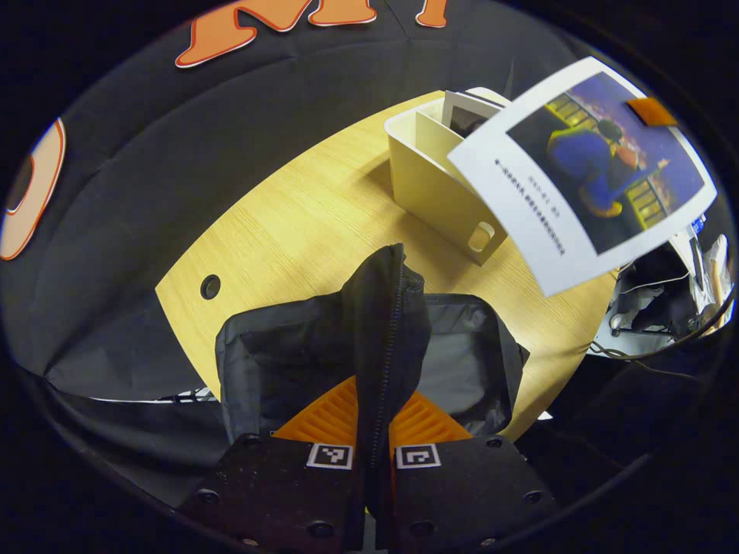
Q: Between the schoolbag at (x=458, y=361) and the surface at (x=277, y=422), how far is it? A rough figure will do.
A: ~27 cm
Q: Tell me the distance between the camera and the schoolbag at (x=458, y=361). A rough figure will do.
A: ~32 cm
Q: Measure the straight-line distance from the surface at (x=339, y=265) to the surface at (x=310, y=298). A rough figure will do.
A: ~9 cm
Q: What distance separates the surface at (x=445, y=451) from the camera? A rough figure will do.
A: ~6 cm
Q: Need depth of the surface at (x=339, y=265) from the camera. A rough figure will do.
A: ~43 cm
